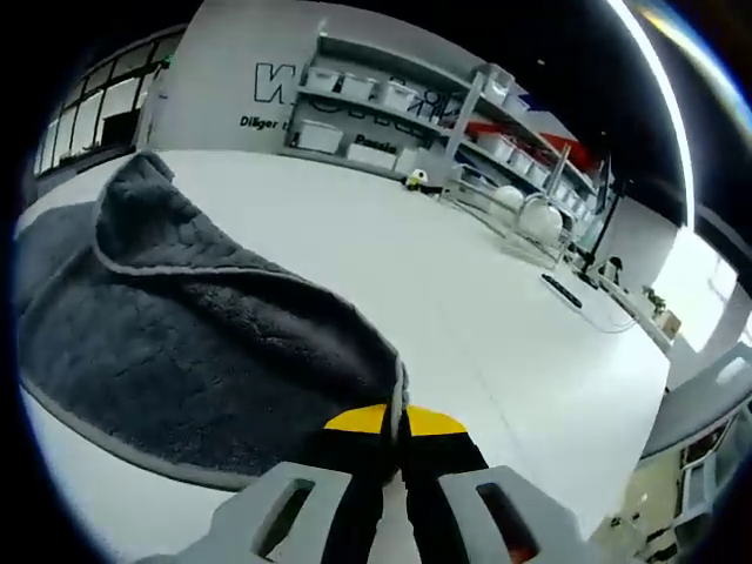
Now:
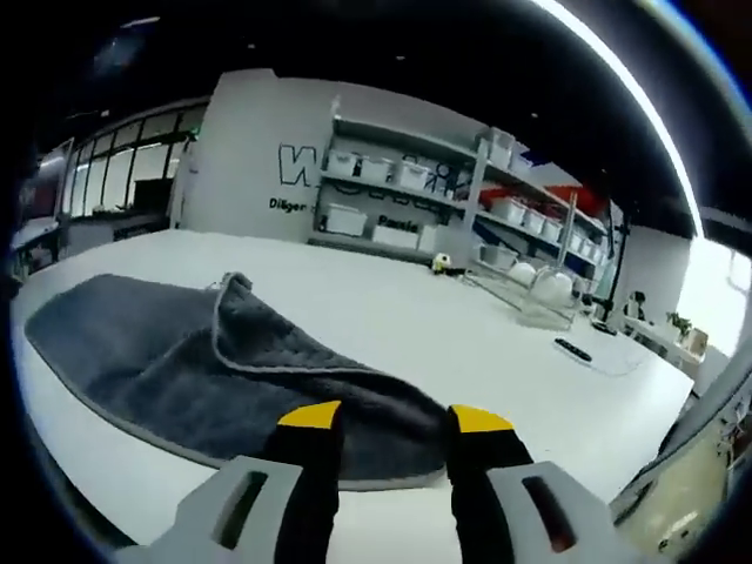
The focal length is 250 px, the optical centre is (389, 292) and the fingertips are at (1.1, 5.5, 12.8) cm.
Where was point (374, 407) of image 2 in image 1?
[279, 341]
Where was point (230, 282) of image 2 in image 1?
[136, 160]
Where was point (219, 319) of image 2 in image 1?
[105, 200]
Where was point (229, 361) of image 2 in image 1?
[110, 261]
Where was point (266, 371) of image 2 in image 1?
[144, 274]
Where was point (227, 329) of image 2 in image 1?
[114, 216]
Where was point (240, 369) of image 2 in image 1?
[119, 272]
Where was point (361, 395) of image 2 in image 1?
[256, 317]
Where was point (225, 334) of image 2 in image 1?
[109, 221]
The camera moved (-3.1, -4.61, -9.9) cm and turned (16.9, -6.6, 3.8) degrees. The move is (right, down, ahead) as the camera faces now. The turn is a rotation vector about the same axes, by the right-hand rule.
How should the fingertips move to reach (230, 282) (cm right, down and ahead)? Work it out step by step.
In image 1: (136, 160)
Lens distortion: too large to triangulate
Depth by eye ≈ 24.1 cm
Right of the camera ≈ -18.0 cm
Down from the camera ≈ -1.1 cm
Offset = (right, down, depth) − fingertips = (-18.0, -1.1, 24.1) − (1.1, 5.5, 12.8) = (-19.1, -6.6, 11.3) cm
Between the fingers? no
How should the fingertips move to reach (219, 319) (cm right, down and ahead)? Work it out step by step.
In image 1: (105, 200)
Lens distortion: too large to triangulate
Depth by eye ≈ 21.1 cm
Right of the camera ≈ -17.5 cm
Down from the camera ≈ 2.7 cm
Offset = (right, down, depth) − fingertips = (-17.5, 2.7, 21.1) − (1.1, 5.5, 12.8) = (-18.6, -2.8, 8.3) cm
Between the fingers? no
